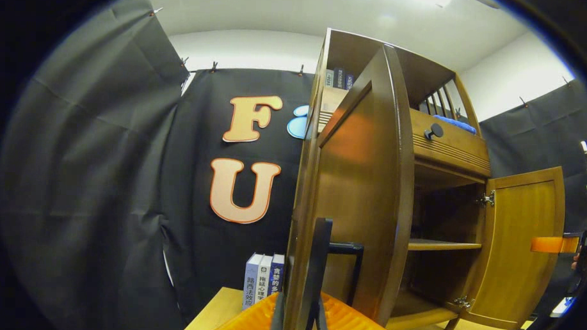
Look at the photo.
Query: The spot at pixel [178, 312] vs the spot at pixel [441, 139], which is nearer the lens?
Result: The spot at pixel [441, 139]
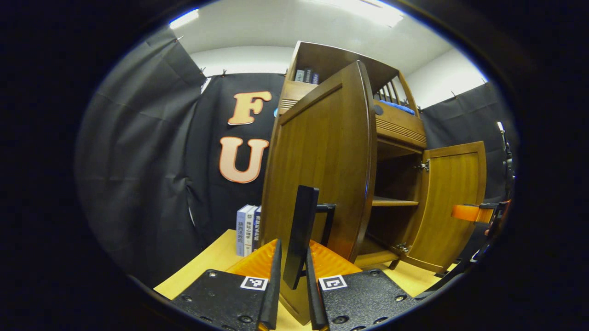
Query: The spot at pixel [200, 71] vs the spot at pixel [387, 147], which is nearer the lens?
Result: The spot at pixel [387, 147]
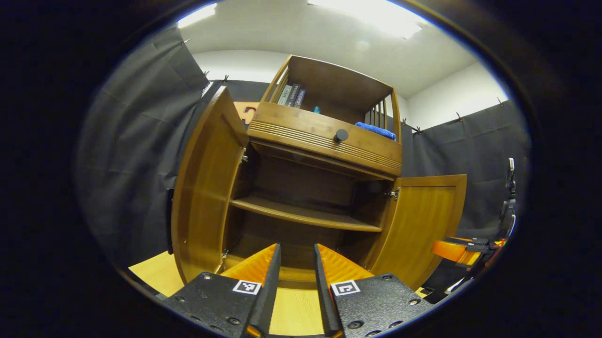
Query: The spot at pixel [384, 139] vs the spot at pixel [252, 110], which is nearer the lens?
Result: The spot at pixel [384, 139]
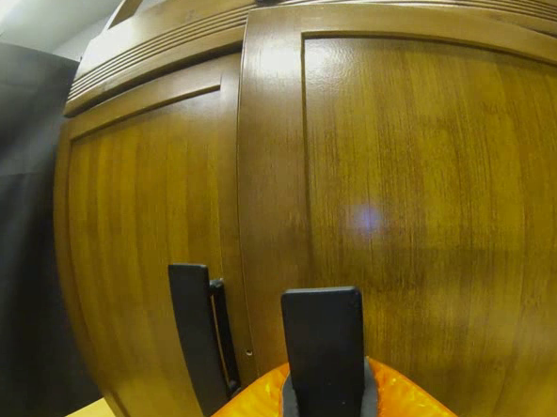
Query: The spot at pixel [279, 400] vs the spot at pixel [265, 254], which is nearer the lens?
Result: The spot at pixel [279, 400]
